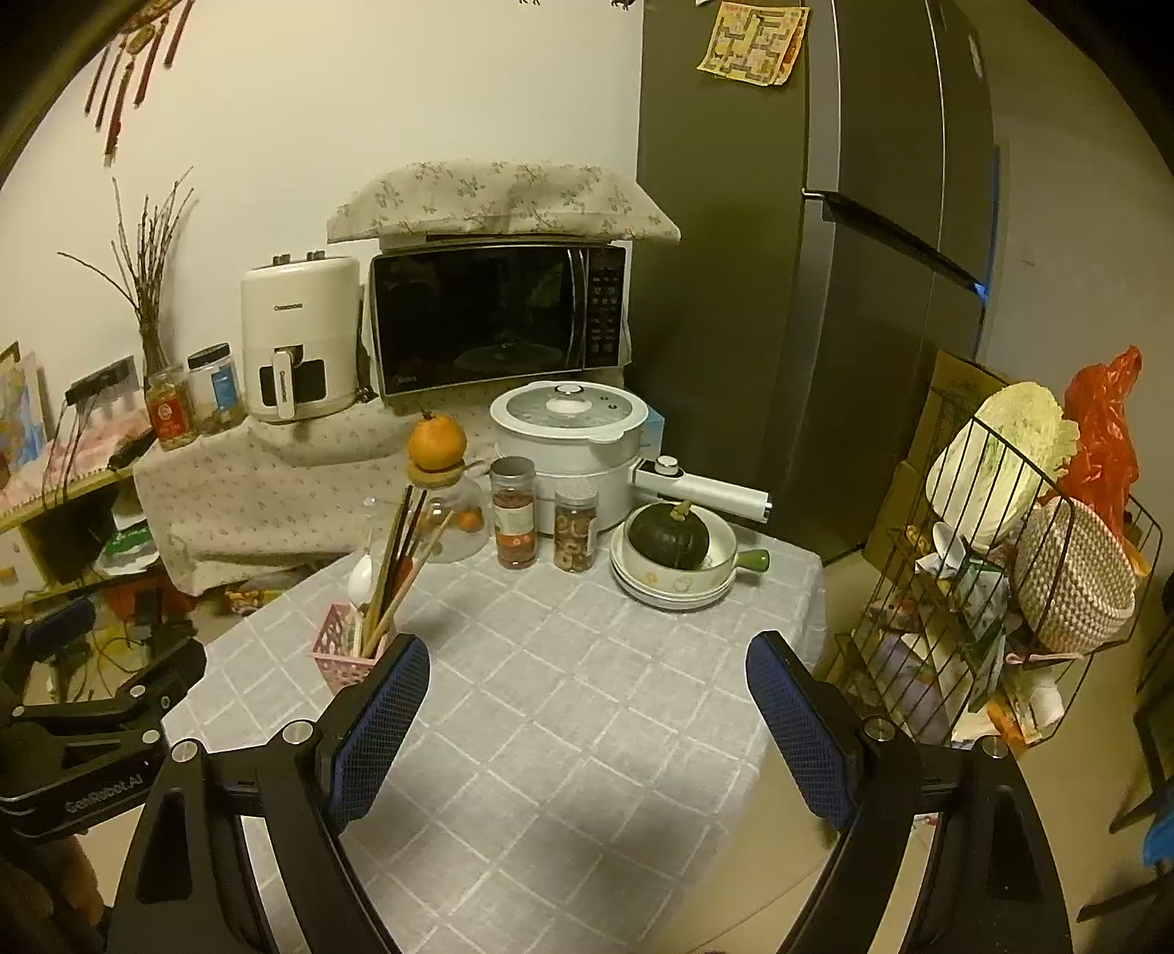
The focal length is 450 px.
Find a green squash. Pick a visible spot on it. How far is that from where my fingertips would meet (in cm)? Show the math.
Where the fingertips would meet: at (593, 640), depth ~ 12.9 cm
Green squash: at (666, 534), depth ~ 54.0 cm
Ahead = object depth - fingertip depth = 54.0 - 12.9 = 41.1 cm
Right of the fingertips ~ 9.1 cm
Down from the fingertips ~ -1.4 cm
Straight-line distance = sqrt(ahead**2 + right**2 + down**2) = sqrt(41.1**2 + 9.1**2 + (-1.4)**2) = 42.1 cm
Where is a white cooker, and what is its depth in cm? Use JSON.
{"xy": [577, 428], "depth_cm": 58.8}
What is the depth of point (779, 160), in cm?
53.8
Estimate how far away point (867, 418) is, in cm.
78.0
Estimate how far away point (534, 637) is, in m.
0.524
